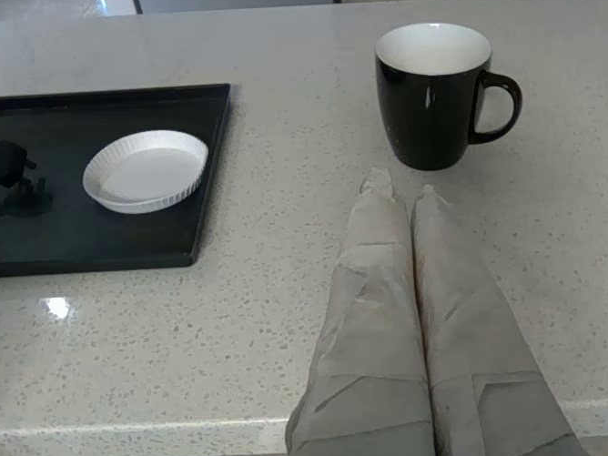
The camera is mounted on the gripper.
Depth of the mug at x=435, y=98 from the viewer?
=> 425 millimeters
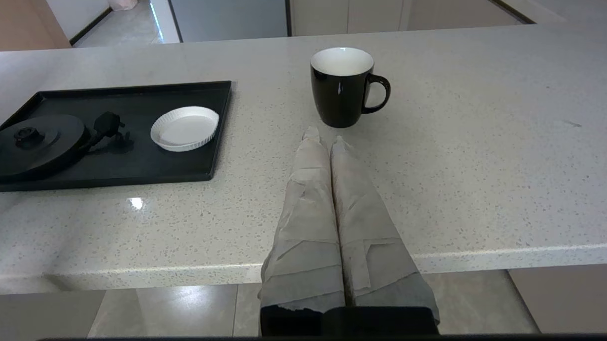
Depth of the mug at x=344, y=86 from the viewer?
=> 426 millimeters
